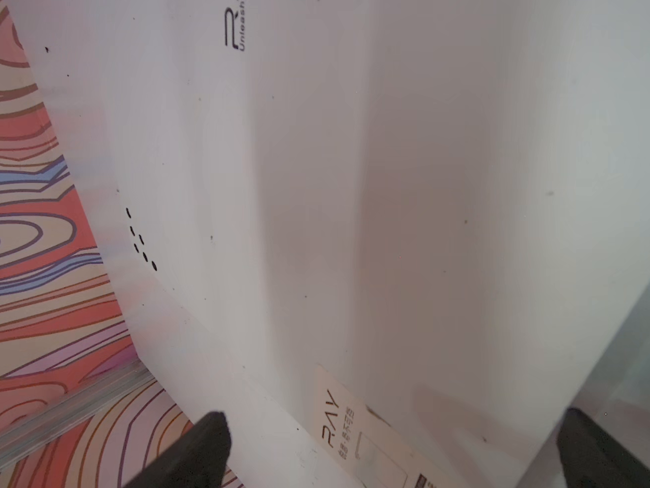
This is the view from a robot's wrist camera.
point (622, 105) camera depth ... 0.056 m
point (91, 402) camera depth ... 0.625 m
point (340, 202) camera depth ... 0.129 m
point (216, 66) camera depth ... 0.161 m
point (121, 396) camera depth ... 0.646 m
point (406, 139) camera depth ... 0.096 m
